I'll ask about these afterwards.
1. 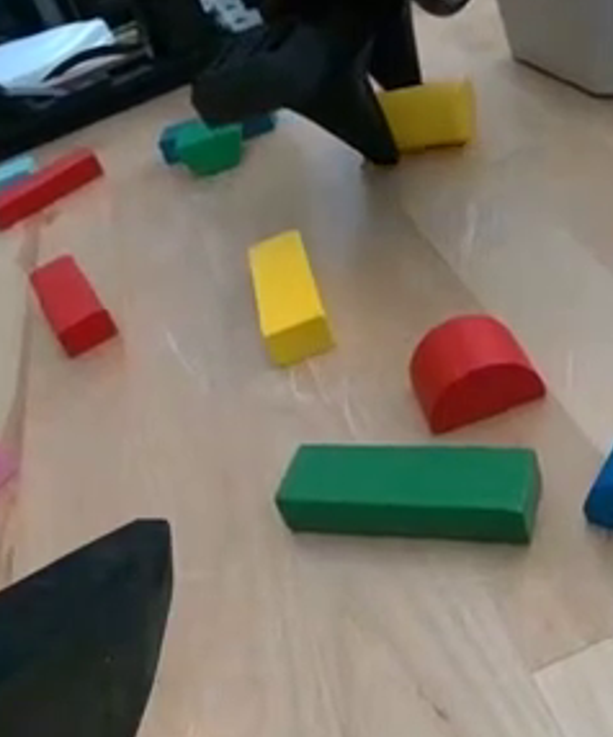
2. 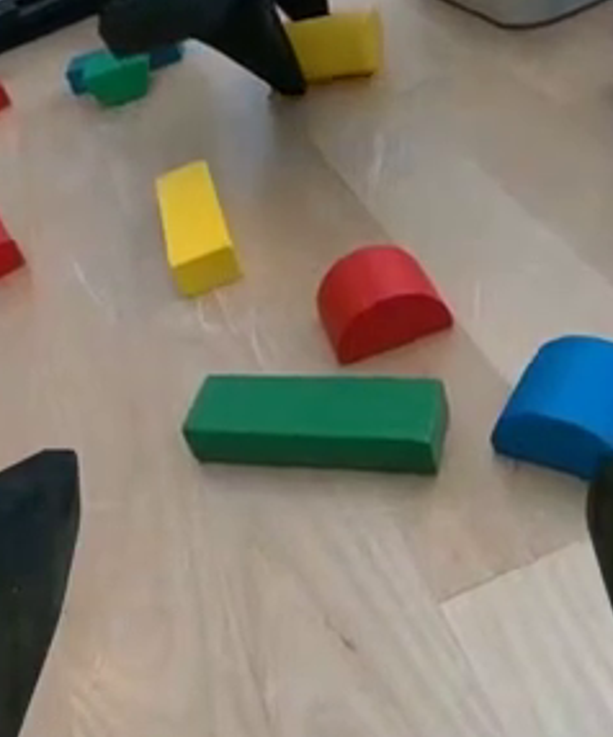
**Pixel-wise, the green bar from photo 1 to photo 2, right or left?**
left

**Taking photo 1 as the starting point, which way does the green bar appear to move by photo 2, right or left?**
left

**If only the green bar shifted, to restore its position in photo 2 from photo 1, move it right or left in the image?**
left

